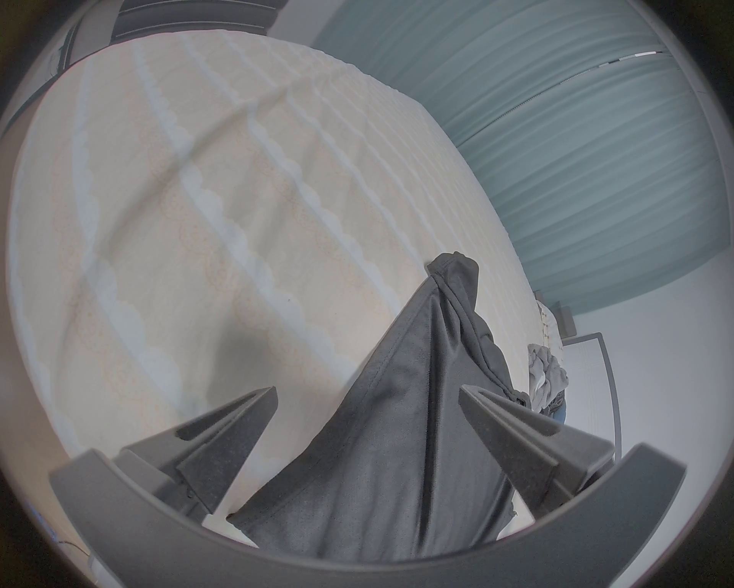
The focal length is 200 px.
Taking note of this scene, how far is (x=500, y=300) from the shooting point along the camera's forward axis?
0.413 m

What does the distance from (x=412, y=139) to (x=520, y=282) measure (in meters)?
0.808

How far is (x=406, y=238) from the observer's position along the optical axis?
216 mm

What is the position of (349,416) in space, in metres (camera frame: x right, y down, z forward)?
(-0.010, 0.076, 0.110)

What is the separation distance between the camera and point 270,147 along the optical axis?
131 millimetres

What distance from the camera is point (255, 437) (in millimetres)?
67

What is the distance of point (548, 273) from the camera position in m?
1.219

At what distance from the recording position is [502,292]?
448mm

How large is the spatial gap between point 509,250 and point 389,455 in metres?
1.041

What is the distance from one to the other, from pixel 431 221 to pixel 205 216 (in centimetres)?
27.2

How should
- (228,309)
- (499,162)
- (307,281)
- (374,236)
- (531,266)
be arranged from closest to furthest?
(228,309), (307,281), (374,236), (499,162), (531,266)

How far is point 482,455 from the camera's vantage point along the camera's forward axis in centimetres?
20.0

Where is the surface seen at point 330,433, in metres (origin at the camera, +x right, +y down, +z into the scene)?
(-0.021, 0.081, 0.099)

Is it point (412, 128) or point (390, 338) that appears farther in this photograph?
point (412, 128)

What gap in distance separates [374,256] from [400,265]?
1.31 inches

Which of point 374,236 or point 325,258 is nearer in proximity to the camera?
point 325,258

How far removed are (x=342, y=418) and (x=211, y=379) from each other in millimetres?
76

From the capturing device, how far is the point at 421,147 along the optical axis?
0.403 metres

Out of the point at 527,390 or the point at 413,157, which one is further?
the point at 527,390

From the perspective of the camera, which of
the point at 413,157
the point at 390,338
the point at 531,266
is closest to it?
the point at 390,338

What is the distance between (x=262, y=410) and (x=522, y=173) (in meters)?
1.626

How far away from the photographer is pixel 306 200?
142 millimetres

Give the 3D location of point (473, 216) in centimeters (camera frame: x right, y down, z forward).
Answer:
(29.5, -21.2, 48.5)
